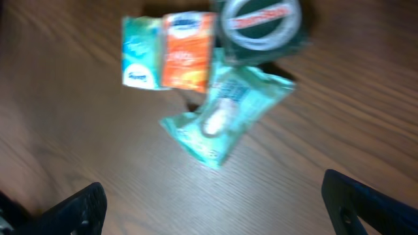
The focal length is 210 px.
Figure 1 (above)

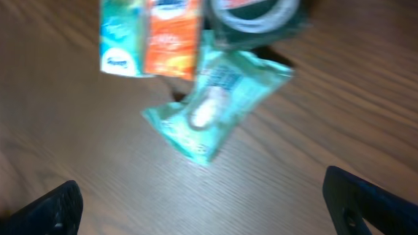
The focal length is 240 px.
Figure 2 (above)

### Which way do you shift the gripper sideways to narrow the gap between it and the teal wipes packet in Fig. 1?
left

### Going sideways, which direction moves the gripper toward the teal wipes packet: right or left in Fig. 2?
left

